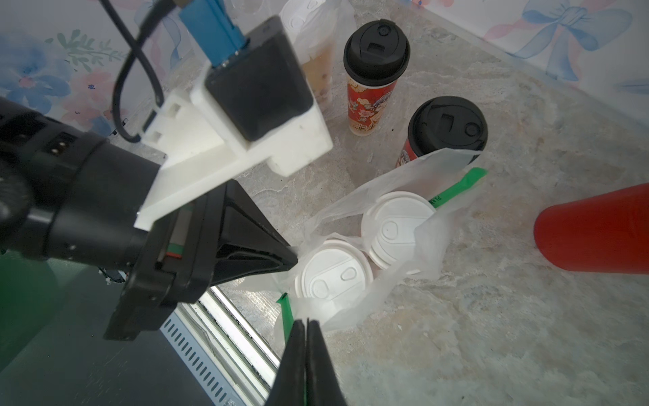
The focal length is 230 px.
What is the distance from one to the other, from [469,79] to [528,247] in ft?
1.085

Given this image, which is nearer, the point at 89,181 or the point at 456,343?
the point at 89,181

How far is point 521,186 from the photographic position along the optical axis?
42.2 cm

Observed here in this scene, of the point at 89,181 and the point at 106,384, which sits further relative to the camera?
the point at 106,384

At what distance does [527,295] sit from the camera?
381 mm

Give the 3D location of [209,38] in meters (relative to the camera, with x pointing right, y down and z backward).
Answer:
(-0.035, -0.054, -0.079)

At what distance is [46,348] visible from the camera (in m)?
0.459

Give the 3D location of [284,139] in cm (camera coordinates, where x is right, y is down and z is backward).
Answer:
(-1.1, -2.5, -9.4)

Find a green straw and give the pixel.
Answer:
[285,313]

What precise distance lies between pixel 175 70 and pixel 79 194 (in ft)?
2.036

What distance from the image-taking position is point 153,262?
3.93 inches

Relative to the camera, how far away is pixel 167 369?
0.423m

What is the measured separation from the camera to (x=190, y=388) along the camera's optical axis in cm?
41.2

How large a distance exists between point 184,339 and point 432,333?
0.451 m

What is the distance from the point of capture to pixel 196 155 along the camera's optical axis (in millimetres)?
117

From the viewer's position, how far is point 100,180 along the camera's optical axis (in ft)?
0.335

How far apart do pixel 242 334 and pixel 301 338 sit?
412mm

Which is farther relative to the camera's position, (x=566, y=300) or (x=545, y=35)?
(x=545, y=35)
